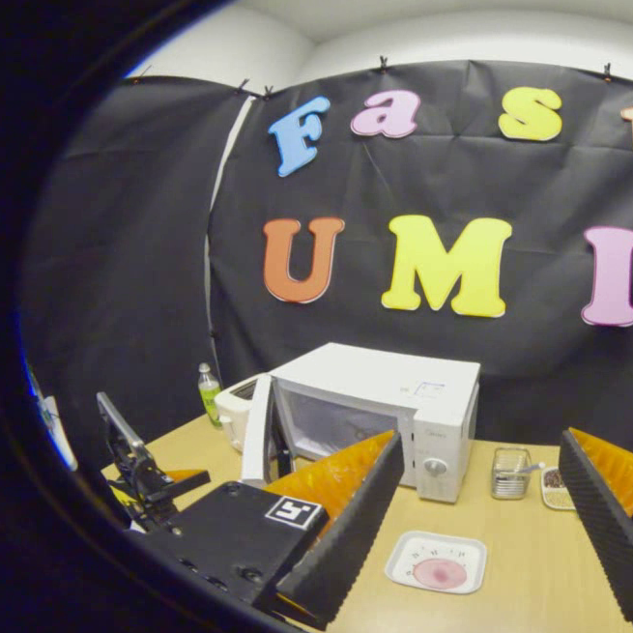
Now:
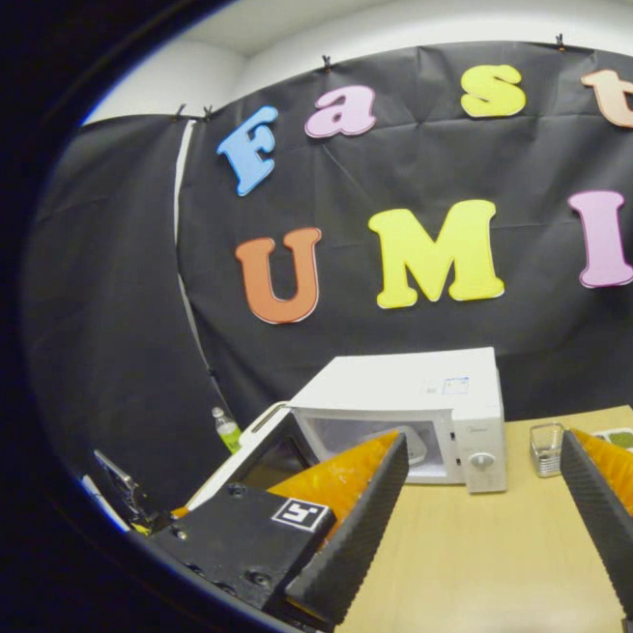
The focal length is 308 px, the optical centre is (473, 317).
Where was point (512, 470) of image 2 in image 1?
[468, 485]
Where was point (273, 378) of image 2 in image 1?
[268, 351]
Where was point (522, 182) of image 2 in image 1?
[543, 208]
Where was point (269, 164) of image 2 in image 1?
[311, 152]
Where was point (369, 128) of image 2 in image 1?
[408, 133]
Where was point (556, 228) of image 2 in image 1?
[568, 259]
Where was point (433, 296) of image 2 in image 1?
[435, 304]
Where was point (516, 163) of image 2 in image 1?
[541, 189]
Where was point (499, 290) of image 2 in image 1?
[499, 311]
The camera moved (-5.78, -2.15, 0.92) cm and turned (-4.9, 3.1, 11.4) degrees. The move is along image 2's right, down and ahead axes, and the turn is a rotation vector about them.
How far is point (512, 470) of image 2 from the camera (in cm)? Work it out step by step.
Match in image 1: (468, 485)
Lens distortion: too large to triangulate
Depth by eye ~ 60.5 cm
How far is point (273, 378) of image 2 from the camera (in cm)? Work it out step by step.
Match in image 1: (268, 351)
Lens distortion: too large to triangulate
Depth by eye ~ 86.9 cm
